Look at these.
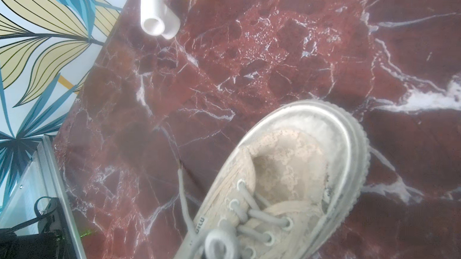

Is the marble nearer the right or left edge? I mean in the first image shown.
right
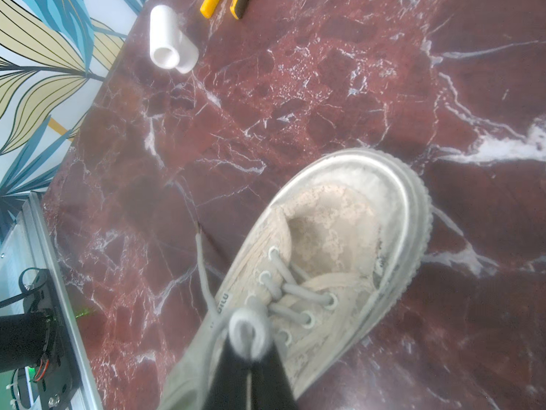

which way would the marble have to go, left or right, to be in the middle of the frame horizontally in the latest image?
left
